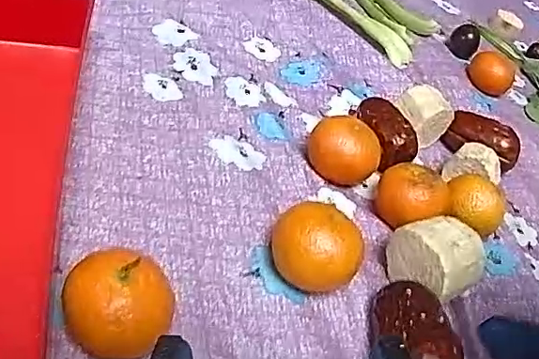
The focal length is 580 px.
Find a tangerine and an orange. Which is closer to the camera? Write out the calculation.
Tangerine: pixel (411, 192), depth ≈ 25.3 cm
Orange: pixel (114, 298), depth ≈ 16.7 cm
Comparison: 16.7 < 25.3
Closer to the camera: orange
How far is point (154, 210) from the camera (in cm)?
23.1
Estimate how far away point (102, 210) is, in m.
0.222
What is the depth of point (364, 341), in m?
0.219
